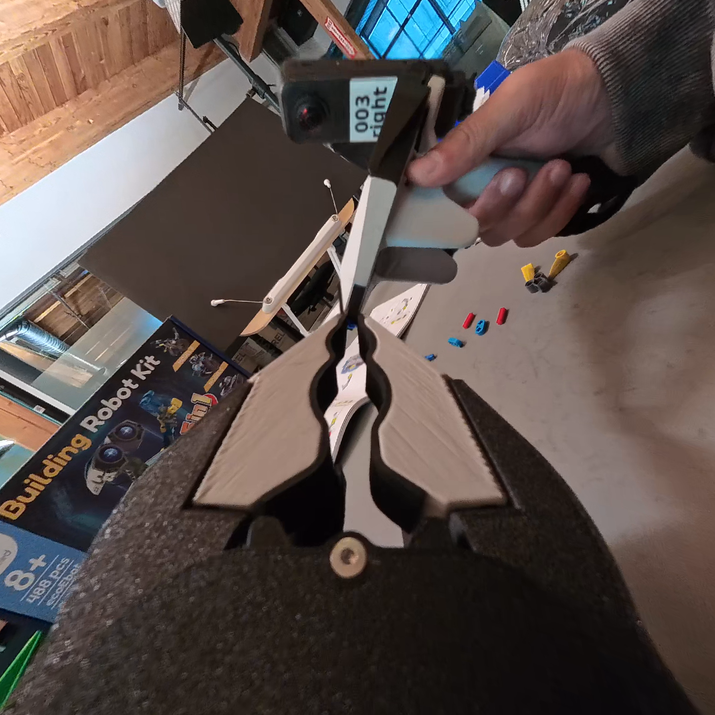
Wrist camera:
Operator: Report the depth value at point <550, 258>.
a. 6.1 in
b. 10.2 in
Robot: b
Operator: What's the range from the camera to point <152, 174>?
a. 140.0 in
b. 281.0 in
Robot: a
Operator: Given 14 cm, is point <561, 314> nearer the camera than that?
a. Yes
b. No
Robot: b
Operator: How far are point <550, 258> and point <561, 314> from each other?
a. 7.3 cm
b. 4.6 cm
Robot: a
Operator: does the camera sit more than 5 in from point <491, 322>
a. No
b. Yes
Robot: b
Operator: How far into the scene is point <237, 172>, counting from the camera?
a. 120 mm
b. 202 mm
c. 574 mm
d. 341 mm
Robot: c
